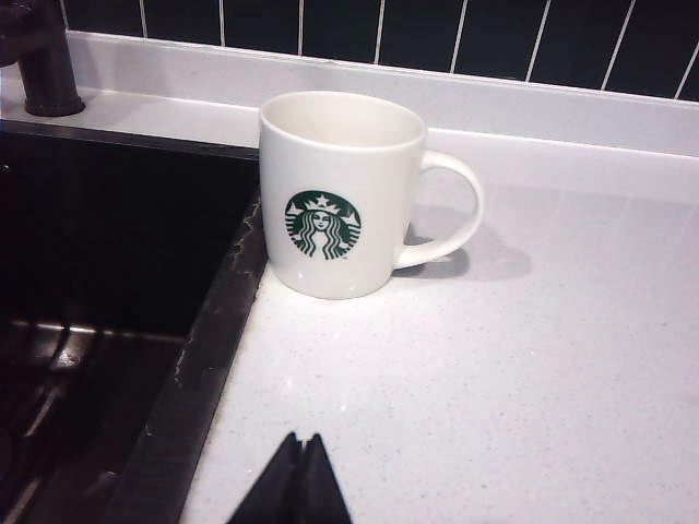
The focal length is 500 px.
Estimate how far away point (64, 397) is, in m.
0.44
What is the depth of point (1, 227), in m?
0.44
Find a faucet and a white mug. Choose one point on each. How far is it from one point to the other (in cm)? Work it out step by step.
Faucet: at (33, 30), depth ≈ 40.2 cm
White mug: at (343, 155), depth ≈ 22.5 cm
Difference across the image ≈ 29.1 cm
Depth difference = 40.2 - 22.5 = 17.7 cm
Straight-line distance = √(difference across the image² + depth difference²) = √(29.1² + 17.7²) = 34.1 cm
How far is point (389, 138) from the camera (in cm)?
28.4
